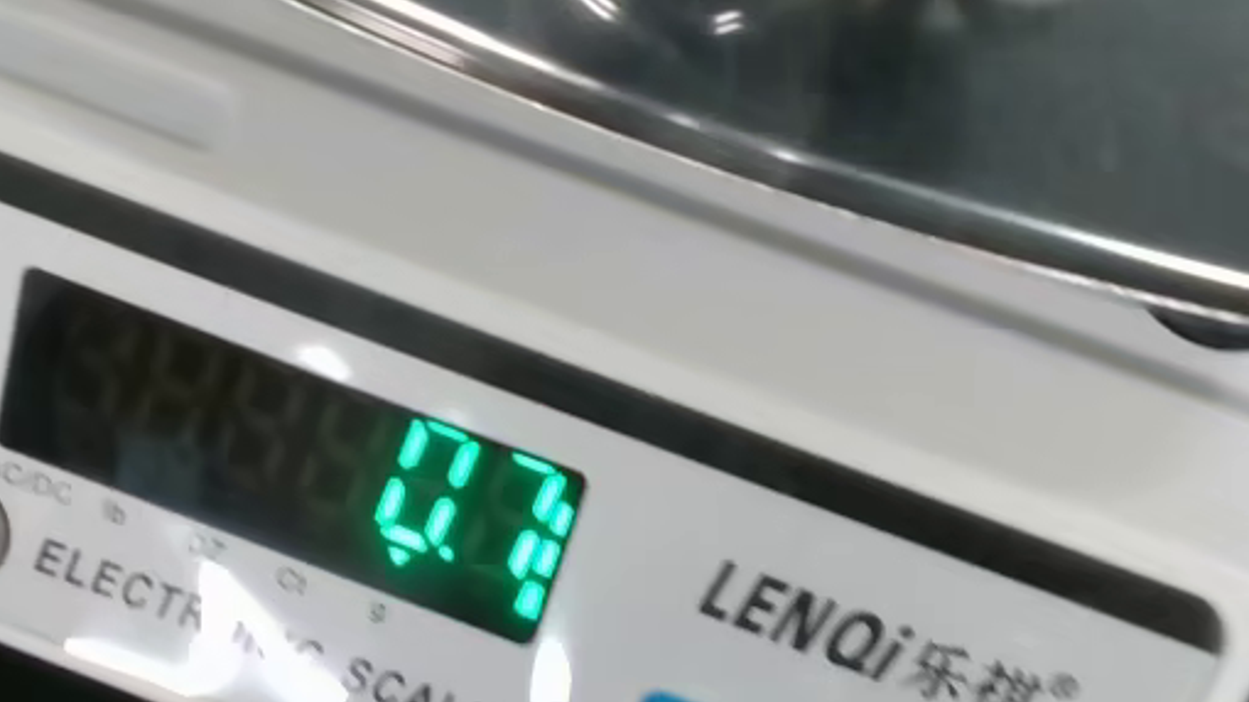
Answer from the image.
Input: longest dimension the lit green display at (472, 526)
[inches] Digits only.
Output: 3.0
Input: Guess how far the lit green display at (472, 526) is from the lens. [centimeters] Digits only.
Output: 19.1
